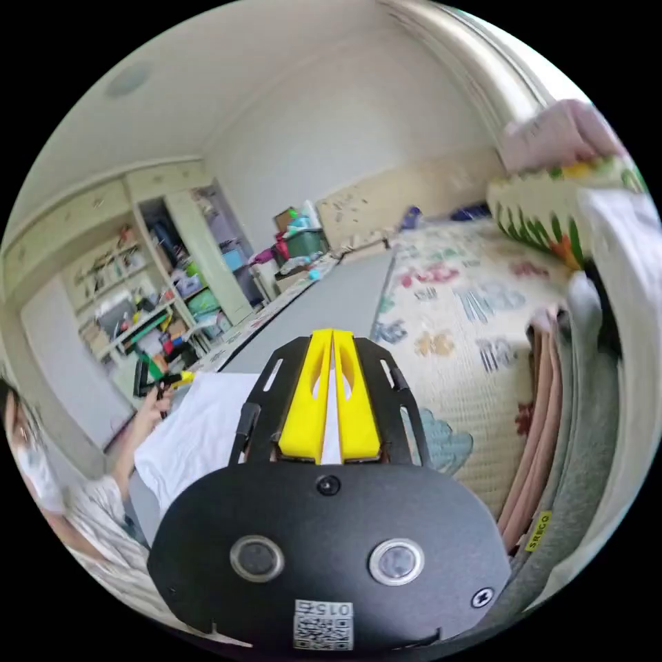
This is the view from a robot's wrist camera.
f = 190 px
closer one? the spot at pixel (402, 260) / the spot at pixel (202, 286)
[1] the spot at pixel (202, 286) [2] the spot at pixel (402, 260)
[2] the spot at pixel (402, 260)
closer one? the spot at pixel (403, 166) / the spot at pixel (220, 213)
[1] the spot at pixel (220, 213) [2] the spot at pixel (403, 166)
[2] the spot at pixel (403, 166)
depth from camera for the spot at pixel (169, 317)
[1] 2.6 m [2] 5.7 m
[1] 2.6 m
